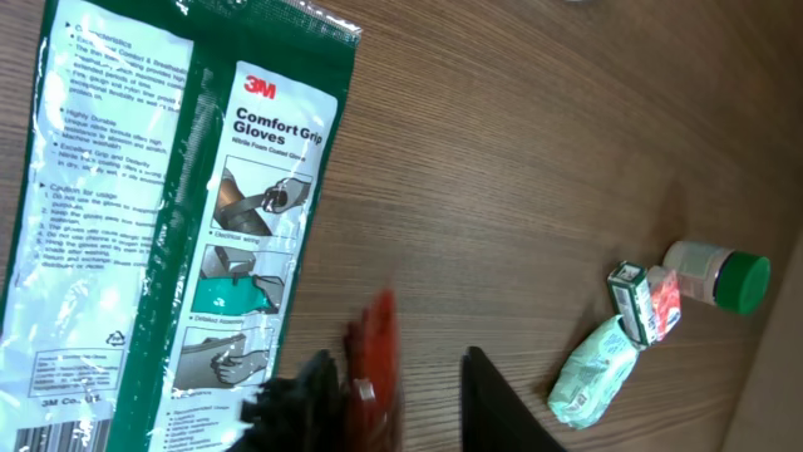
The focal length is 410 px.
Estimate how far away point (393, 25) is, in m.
0.25
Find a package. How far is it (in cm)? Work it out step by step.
Position in the image: (597, 368)
Opposite edges: (562, 422), (622, 331)
Size in the image = √((622 − 562)² + (422 − 331)²) = 109 px
Physical size ≈ 11.2 cm
Depth = focal length × physical size / size in the image = 410 × 11.2 / 109 = 42.1 cm
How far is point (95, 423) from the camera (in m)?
0.20
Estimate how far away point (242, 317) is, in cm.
23.1
